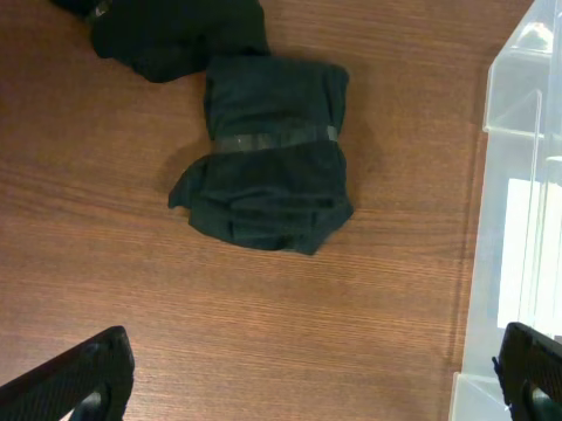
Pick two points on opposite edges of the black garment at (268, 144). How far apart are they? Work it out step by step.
Physical size ≈ 15.2 cm
Edge pixels: (255, 248), (279, 59)
Size in pixels = √((279 − 255)² + (248 − 59)²) = 191 px
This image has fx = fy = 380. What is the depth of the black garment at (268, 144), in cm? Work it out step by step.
Distance from the camera = focal length × physical size ÷ size in pixels = 380 × 15.2 ÷ 191 = 30.2 cm
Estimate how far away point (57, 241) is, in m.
0.322
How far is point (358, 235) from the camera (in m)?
0.324
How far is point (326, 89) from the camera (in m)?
0.300
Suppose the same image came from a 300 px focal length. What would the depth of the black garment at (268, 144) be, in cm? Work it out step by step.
Distance from the camera = focal length × physical size ÷ size in pixels = 300 × 15.2 ÷ 191 = 23.9 cm
